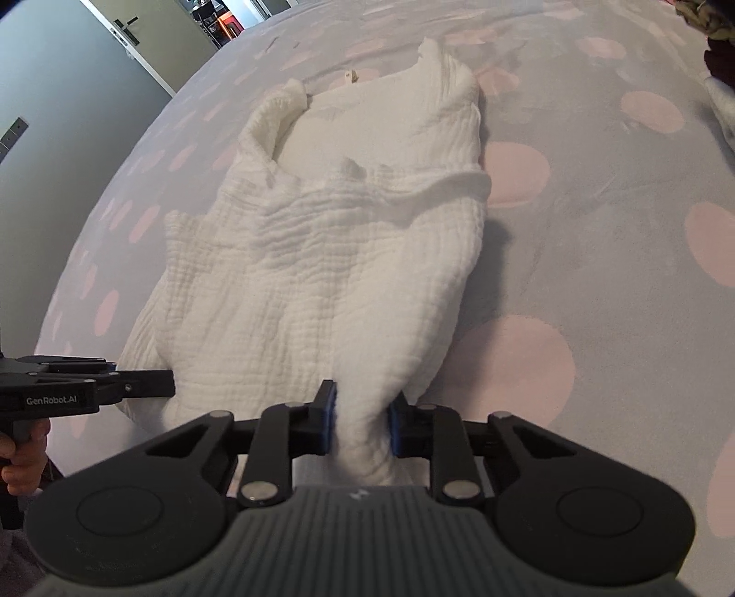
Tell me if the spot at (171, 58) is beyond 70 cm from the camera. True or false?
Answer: true
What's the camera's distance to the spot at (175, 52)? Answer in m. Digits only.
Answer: 1.553
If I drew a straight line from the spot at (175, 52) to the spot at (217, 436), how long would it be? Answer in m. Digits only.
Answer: 2.578
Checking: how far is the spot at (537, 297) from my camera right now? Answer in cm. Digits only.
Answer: 17.8
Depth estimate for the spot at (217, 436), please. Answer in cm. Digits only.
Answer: 7.1
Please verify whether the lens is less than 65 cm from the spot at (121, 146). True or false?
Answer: false
